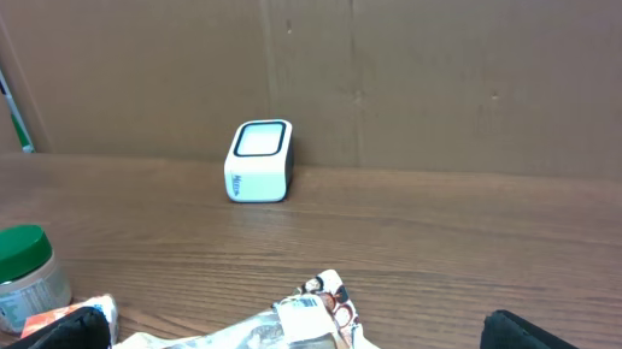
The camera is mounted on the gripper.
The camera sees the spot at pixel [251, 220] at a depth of 52.1 cm.
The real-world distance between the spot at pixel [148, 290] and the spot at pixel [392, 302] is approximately 25.0 cm.
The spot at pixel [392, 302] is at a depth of 35.8 cm.
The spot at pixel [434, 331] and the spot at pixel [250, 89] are 48.8 cm apart.
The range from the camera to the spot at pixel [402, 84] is 57.6 cm.
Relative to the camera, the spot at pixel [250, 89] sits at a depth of 66.9 cm.
